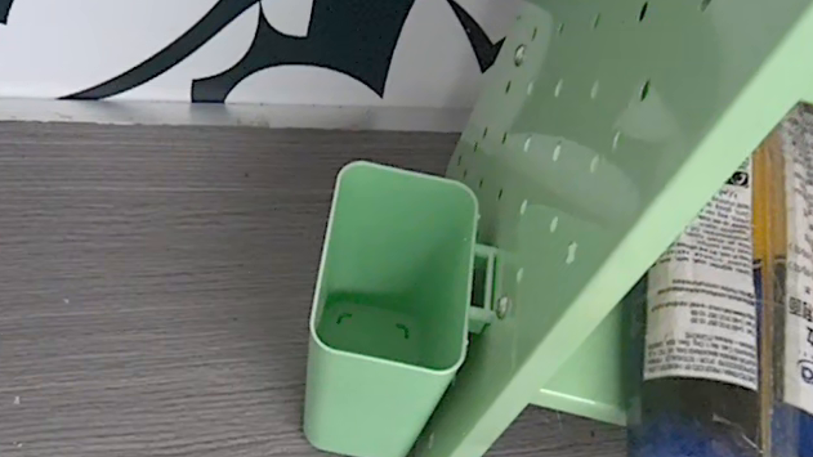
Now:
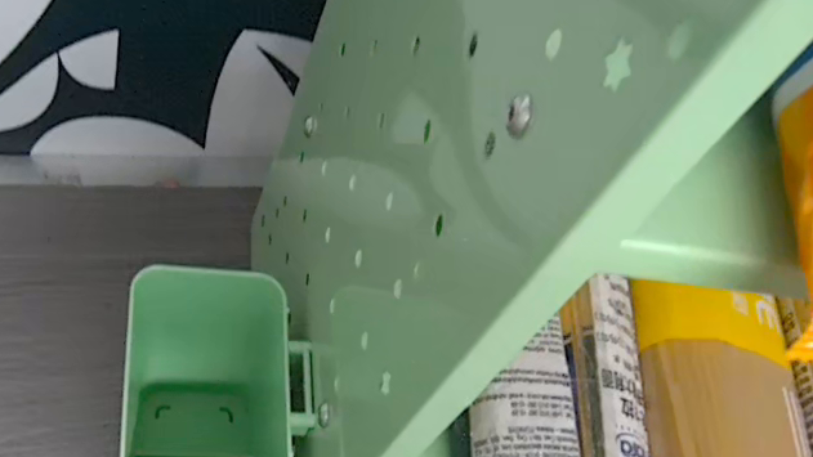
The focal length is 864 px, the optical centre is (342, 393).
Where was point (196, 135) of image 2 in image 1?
[376, 84]
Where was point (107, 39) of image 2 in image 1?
out of view
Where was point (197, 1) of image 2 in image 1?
out of view
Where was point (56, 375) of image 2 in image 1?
[255, 296]
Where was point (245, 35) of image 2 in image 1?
out of view
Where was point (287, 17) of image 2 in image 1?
out of view
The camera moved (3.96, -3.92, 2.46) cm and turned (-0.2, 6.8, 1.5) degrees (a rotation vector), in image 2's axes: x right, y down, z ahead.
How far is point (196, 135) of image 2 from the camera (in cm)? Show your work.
In image 1: (376, 84)
Lens distortion: small, but non-square pixels can throw off triangulation
Depth by eye ≈ 52.2 cm
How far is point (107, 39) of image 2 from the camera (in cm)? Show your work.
In image 1: out of view, so can't triangulate
Depth by eye ≈ 45.0 cm
